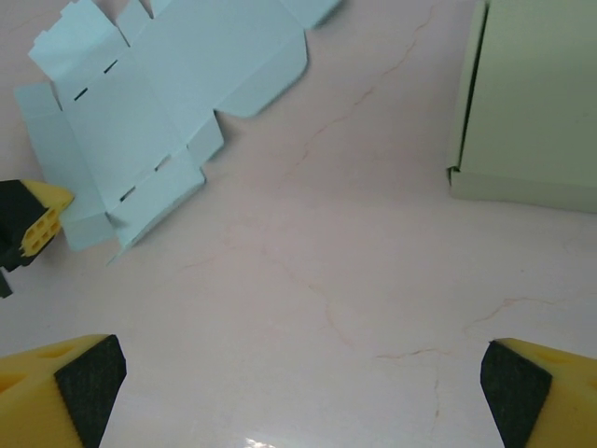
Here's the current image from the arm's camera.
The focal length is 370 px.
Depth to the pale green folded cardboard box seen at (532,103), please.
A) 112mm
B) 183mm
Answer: B
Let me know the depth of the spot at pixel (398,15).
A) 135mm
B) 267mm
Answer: B
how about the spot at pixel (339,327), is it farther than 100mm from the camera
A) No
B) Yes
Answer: B
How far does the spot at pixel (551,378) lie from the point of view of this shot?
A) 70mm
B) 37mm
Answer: A
